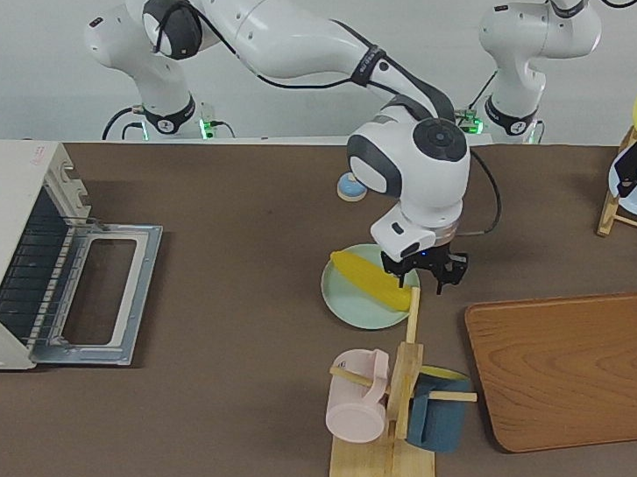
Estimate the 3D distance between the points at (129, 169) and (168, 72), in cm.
23.3
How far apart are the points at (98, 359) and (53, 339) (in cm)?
9.1
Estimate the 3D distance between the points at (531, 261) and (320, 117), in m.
1.13
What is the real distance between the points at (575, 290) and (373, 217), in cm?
41.5
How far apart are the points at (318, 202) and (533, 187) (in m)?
0.47
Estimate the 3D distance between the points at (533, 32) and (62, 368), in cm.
110.3
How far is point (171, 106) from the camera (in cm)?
124.2
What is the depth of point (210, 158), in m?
1.21
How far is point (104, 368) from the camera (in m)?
0.92
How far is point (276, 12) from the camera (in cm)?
73.2
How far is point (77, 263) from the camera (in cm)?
99.0
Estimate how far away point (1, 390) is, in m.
0.90
